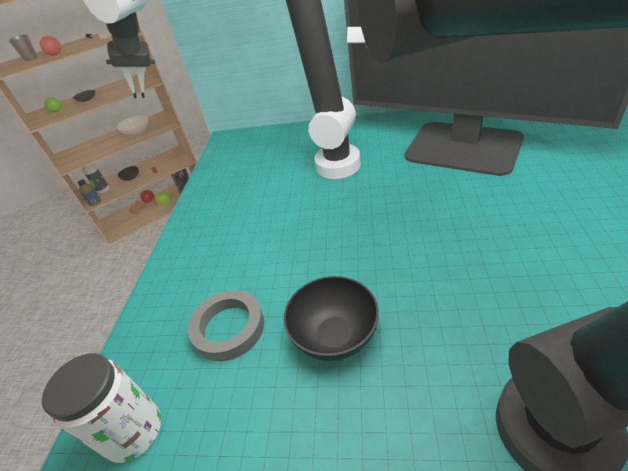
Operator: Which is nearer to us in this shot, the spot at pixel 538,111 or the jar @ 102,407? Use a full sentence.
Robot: Measured from the camera, the closer of the spot at pixel 538,111 and the jar @ 102,407 is the jar @ 102,407.
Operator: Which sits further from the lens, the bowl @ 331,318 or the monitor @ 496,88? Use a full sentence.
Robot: Of the monitor @ 496,88 and the bowl @ 331,318, the more distant from the viewpoint is the monitor.
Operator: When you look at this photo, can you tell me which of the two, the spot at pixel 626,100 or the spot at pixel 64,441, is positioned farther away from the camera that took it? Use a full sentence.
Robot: Out of the spot at pixel 626,100 and the spot at pixel 64,441, the one further from the camera is the spot at pixel 626,100.
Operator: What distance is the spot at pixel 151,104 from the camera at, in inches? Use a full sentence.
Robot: The depth of the spot at pixel 151,104 is 93.1 inches.
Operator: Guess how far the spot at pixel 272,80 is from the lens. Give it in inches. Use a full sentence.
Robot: The spot at pixel 272,80 appears at a camera distance of 39.3 inches.
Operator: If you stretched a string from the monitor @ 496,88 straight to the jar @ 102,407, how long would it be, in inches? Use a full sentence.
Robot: Measured in 3D, the distance from the monitor @ 496,88 to the jar @ 102,407 is 31.5 inches.
